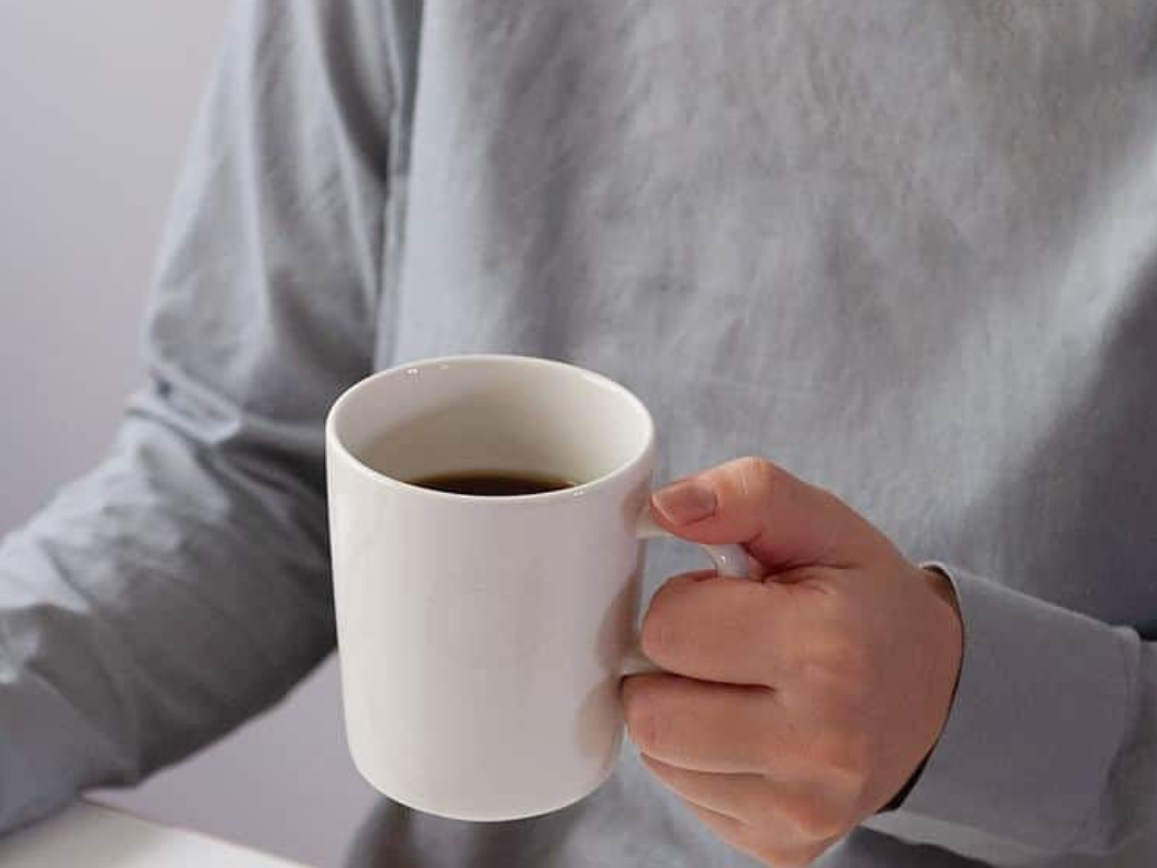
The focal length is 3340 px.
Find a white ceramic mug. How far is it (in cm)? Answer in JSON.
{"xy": [488, 579], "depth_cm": 78.6}
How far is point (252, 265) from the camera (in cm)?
113.7
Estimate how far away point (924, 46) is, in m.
1.003
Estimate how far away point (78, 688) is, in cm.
107.4
